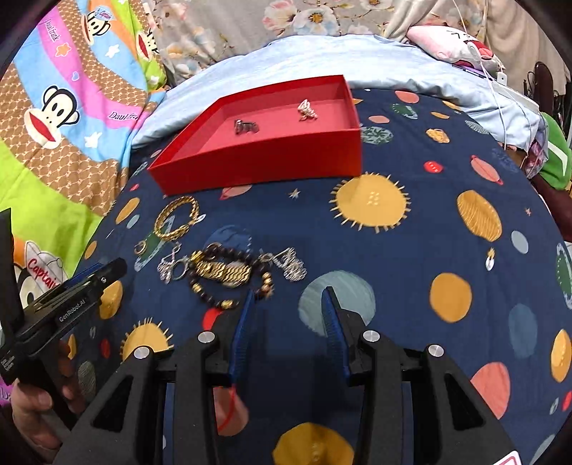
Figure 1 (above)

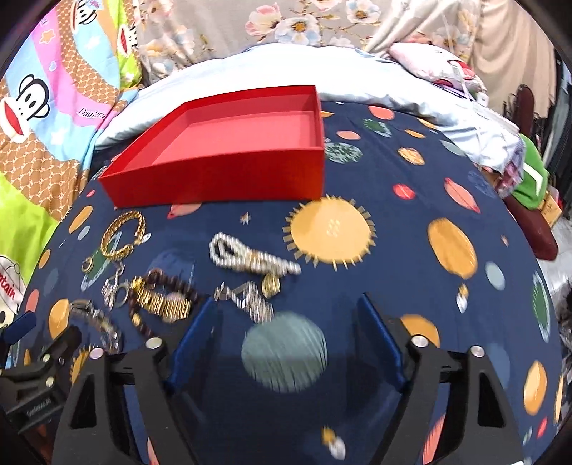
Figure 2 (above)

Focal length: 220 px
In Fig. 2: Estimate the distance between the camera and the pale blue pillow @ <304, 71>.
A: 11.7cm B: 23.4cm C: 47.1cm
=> C: 47.1cm
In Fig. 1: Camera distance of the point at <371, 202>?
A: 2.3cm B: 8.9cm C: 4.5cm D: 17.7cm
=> D: 17.7cm
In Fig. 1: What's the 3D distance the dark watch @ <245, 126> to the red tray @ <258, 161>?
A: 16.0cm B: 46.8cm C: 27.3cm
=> A: 16.0cm
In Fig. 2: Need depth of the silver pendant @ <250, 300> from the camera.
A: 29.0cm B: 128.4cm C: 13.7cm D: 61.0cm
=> C: 13.7cm
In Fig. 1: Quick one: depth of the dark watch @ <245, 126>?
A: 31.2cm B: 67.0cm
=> A: 31.2cm
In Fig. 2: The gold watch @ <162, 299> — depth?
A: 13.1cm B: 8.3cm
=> A: 13.1cm
